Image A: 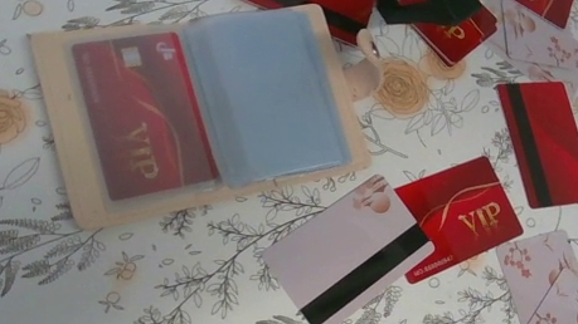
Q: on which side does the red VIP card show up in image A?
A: left
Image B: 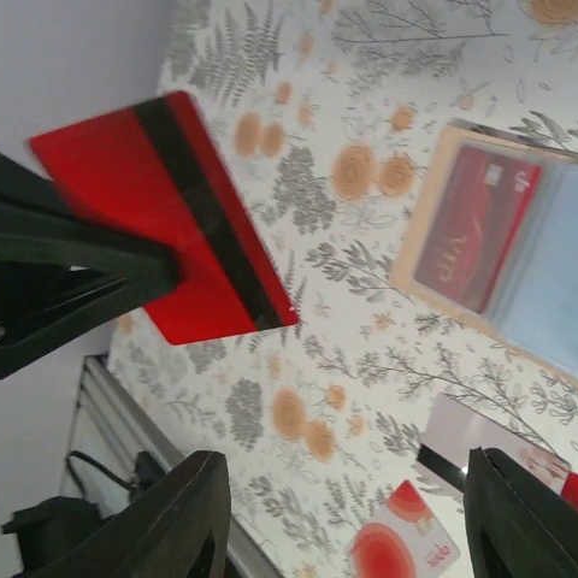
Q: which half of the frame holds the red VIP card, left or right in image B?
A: right
